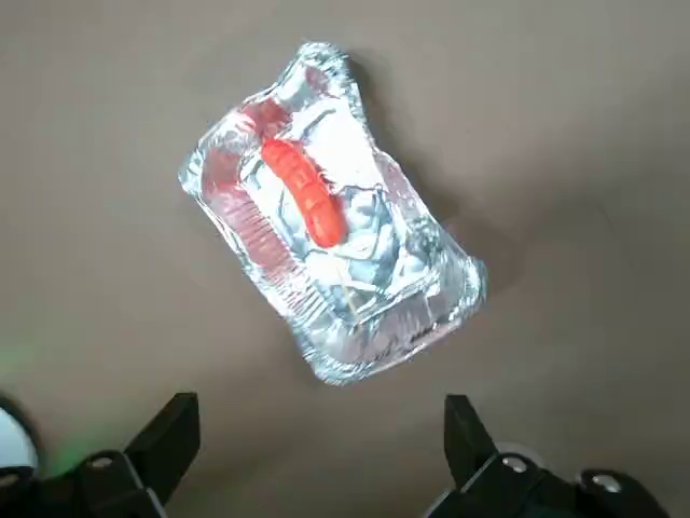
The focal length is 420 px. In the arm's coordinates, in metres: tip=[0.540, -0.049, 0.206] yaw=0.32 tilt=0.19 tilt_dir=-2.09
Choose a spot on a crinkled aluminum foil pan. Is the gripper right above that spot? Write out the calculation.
Crinkled aluminum foil pan: at (377, 325)
Where the gripper would land: (375, 264)
Gap right in the picture ≈ 0.004 m
Gap up in the picture ≈ -0.049 m
Picture right, in the arm's axes = (cos(yaw), sin(yaw)) = (cos(0.32), sin(0.32)) = (0.949, 0.315)
Picture up, in the arm's axes = (-sin(yaw), cos(yaw)) = (-0.315, 0.949)
Move = gap right × picture right + gap up × picture up = 0.004 × (0.949, 0.315) + (-0.049) × (-0.315, 0.949) = (0.019, -0.045) m
New position = tip + move = (0.540, -0.049) + (0.019, -0.045) = (0.559, -0.094) m
Distance to move = √(0.019² + (-0.045)²) = 0.049 m
Lined up (within 0.02 m)? 0.049 ≥ 0.02, so no
